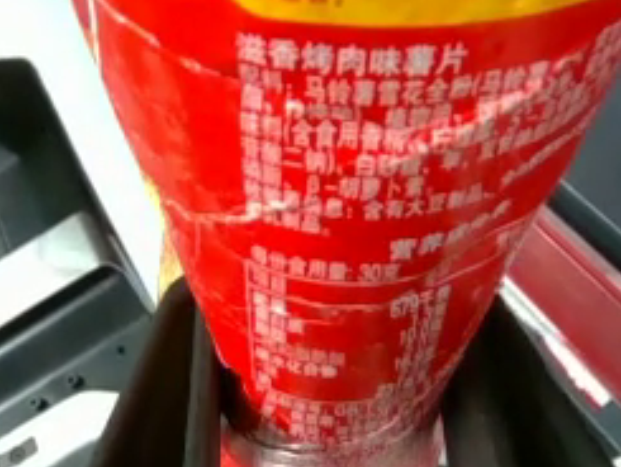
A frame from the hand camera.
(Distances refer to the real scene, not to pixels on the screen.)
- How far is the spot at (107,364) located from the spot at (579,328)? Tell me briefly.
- Straight line: 0.304 m.
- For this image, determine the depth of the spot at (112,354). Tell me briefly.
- 0.492 m, roughly.
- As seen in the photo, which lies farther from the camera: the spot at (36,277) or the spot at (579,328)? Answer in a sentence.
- The more distant is the spot at (36,277).
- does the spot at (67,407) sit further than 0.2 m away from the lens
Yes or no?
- yes
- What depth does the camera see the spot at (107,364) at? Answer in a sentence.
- The depth is 0.489 m.
